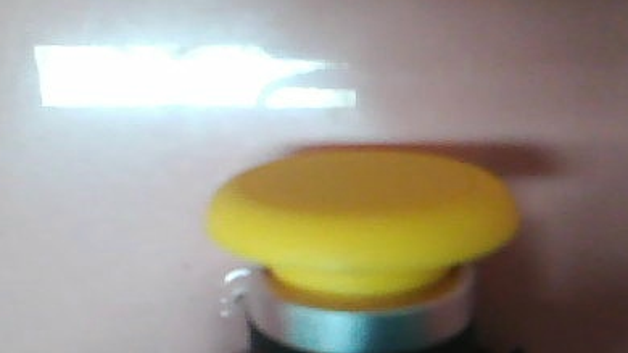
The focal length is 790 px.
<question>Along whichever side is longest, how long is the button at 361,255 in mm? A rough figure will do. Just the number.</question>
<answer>40</answer>
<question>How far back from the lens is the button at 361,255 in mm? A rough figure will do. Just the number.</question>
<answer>91</answer>
